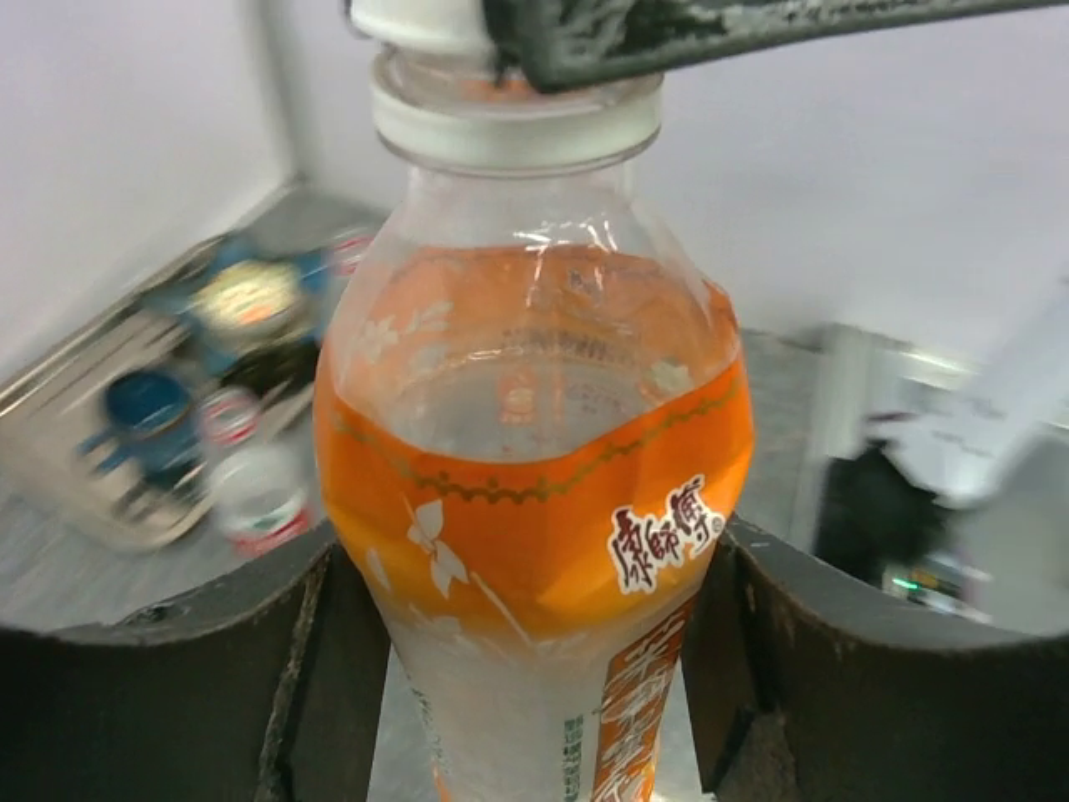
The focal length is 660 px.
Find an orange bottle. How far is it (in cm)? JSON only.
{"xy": [535, 385], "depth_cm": 7.8}
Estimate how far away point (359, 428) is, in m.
0.081
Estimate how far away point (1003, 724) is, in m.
0.045
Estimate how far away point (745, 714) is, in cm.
8.9
